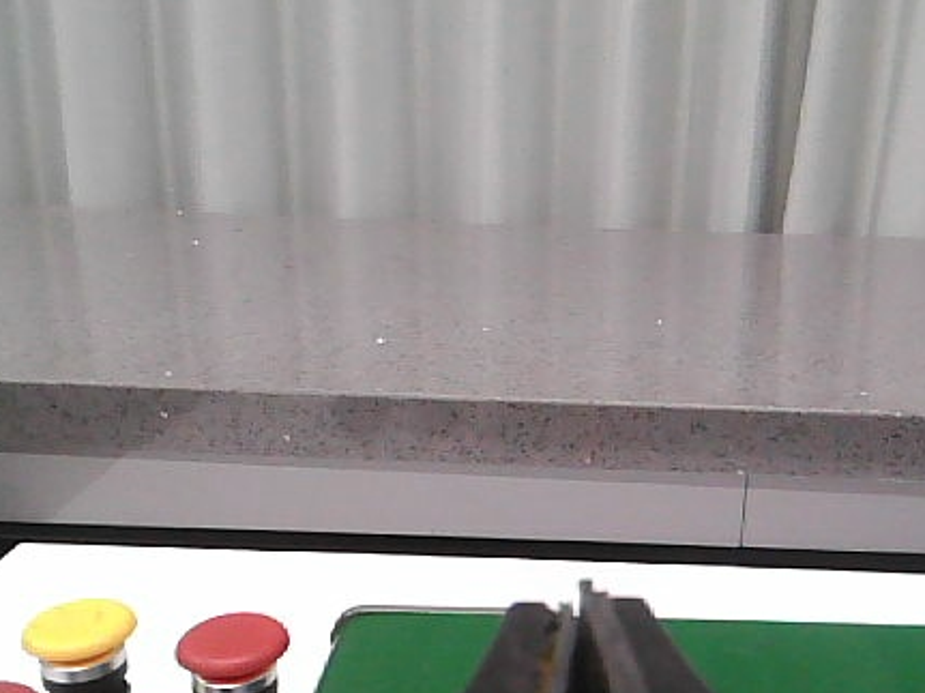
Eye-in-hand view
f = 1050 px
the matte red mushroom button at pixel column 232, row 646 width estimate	37 mm.
